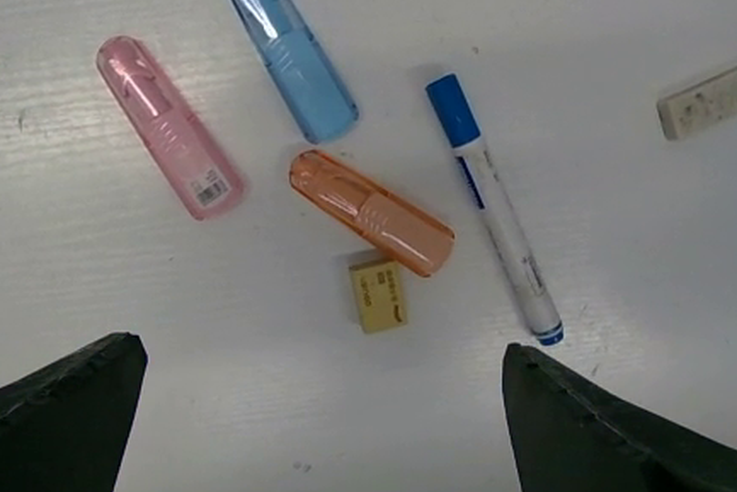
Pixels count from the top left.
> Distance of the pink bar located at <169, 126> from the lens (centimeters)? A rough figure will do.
29 centimeters.
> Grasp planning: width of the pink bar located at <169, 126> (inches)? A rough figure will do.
1 inch.
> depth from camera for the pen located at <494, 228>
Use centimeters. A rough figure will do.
32 centimeters.
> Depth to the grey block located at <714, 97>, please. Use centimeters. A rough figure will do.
33 centimeters.
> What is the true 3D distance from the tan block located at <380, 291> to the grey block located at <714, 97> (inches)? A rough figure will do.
7 inches.
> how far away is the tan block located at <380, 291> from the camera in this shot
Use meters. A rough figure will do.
0.32 meters.
